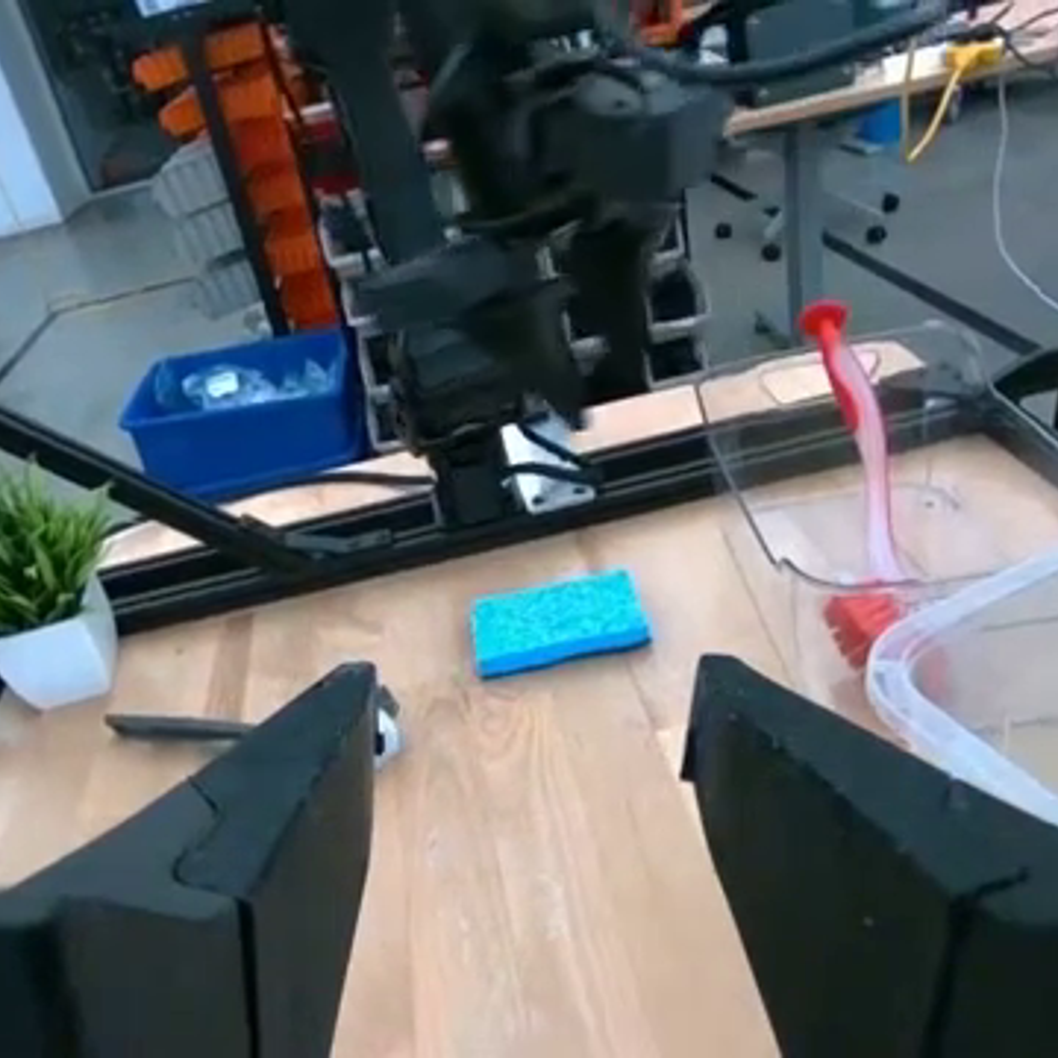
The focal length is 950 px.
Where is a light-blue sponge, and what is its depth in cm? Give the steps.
Pixel: (542, 627)
Opposite edges: (474, 640), (638, 606)
Span in the image = √((638 − 474)² + (640 − 606)²) = 167 px
Real span ≈ 10.1 cm
Distance = focal length × real span ÷ span in the image = 950 × 10.1 ÷ 167 = 57.5 cm
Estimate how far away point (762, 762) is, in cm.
8.5
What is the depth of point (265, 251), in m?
2.67
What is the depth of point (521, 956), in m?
0.41
